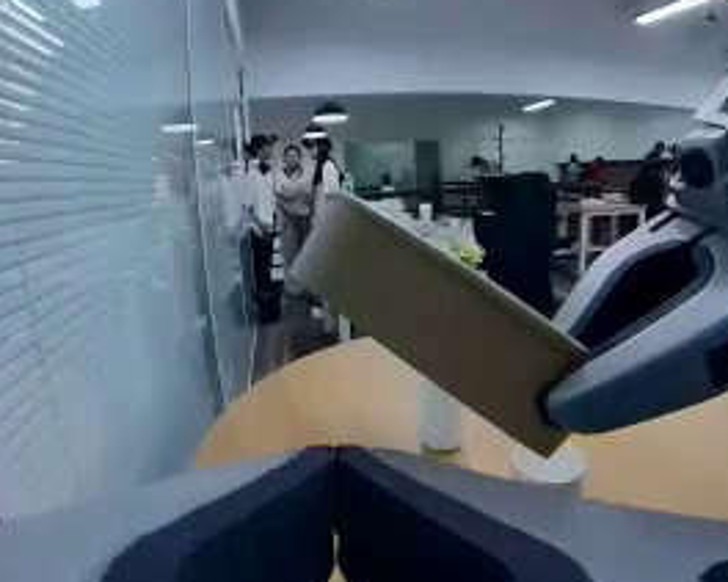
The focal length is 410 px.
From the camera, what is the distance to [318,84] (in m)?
4.45

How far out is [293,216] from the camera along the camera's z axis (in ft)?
13.41

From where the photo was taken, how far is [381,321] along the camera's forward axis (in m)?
0.17

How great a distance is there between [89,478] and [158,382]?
37.4 centimetres

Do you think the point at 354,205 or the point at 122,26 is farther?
the point at 122,26

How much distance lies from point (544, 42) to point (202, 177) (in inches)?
202.36

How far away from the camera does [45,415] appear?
40.2 cm

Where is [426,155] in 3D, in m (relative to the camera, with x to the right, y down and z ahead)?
(0.873, -1.849, 5.519)

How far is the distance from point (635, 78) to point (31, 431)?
23.077 feet

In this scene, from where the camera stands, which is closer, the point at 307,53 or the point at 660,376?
the point at 660,376

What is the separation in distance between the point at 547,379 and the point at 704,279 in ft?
0.23

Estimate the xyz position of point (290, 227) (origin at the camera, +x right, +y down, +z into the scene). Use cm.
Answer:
(-74.1, -64.3, 414.0)

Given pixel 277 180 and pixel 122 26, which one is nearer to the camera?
pixel 122 26

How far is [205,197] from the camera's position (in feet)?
4.84

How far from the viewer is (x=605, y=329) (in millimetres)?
181

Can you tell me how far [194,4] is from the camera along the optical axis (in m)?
1.30

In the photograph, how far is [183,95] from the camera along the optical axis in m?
1.19

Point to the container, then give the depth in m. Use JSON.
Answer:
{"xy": [437, 321], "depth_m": 0.167}
